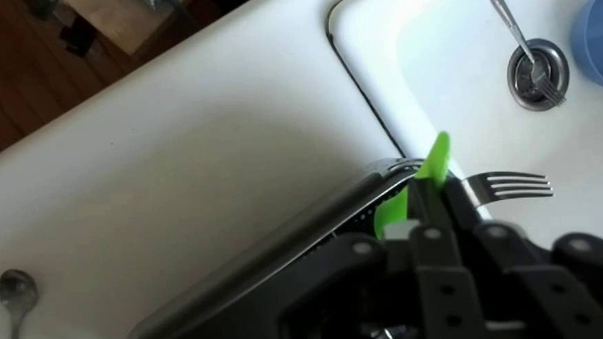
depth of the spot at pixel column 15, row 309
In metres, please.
0.459m, roughly.
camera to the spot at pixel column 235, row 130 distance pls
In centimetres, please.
Its depth is about 49.0cm.
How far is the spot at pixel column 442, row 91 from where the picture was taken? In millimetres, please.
717mm or so.
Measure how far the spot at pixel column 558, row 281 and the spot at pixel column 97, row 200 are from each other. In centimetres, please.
44.3cm or so.
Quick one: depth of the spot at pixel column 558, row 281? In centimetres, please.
9.7cm or so.
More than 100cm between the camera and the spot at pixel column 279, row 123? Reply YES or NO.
NO.
